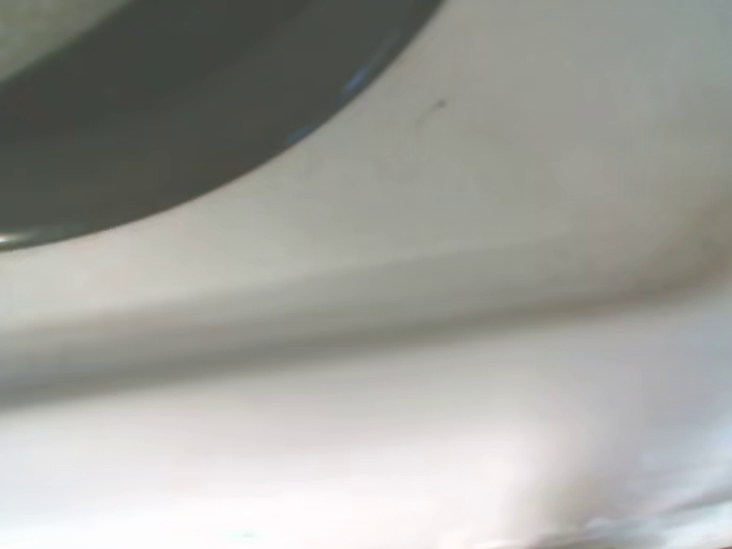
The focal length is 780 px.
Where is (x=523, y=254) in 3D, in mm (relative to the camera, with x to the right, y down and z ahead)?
(24, -3, 119)

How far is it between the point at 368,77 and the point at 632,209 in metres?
0.045

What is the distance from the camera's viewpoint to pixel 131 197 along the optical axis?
4.46 inches

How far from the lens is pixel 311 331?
0.376 ft

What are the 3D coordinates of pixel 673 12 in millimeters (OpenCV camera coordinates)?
(48, -41, 123)

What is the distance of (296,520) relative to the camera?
10.9 centimetres

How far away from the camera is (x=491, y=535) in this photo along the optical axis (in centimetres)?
12.4

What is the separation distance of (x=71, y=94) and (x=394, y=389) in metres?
0.061

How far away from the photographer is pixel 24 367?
0.111 m

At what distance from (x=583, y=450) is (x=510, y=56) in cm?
6.0

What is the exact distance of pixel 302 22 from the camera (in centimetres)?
11.5

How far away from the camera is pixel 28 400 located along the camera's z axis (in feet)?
0.343

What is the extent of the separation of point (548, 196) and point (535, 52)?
0.022 meters

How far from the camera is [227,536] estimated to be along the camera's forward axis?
10.8 centimetres

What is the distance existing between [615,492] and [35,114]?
0.101 m

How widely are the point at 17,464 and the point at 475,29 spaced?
89 millimetres

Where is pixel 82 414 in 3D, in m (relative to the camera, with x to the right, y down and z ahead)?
(-0.037, 0.018, 0.103)

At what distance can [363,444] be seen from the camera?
0.105 m
